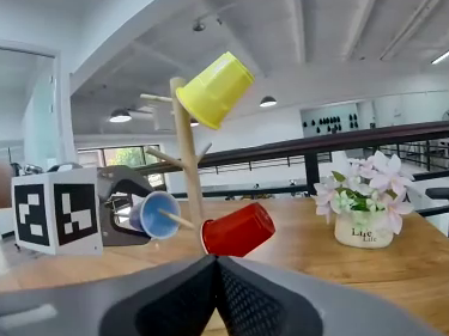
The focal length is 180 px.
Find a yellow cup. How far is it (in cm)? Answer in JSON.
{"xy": [210, 97], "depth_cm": 18.8}
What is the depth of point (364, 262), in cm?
24.4
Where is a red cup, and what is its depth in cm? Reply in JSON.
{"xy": [234, 234], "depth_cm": 20.4}
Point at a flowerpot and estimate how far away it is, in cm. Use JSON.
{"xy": [358, 228], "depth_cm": 28.6}
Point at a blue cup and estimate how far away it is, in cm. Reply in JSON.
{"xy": [146, 218], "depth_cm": 26.0}
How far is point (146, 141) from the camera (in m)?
6.156
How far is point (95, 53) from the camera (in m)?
1.334
